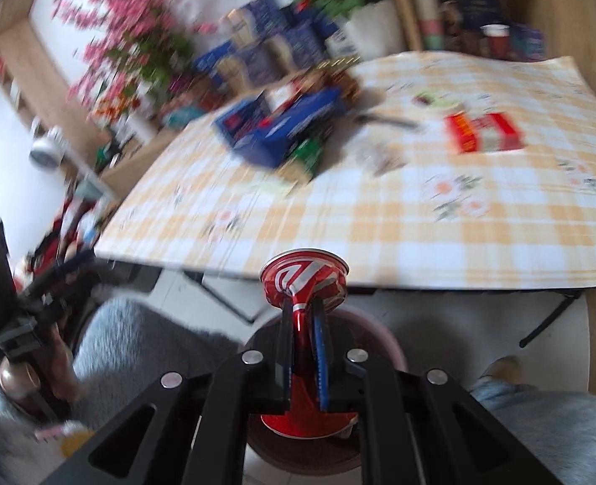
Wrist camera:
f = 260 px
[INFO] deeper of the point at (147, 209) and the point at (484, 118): The point at (147, 209).
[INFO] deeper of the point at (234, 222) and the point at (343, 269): The point at (234, 222).
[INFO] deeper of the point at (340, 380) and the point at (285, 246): The point at (285, 246).
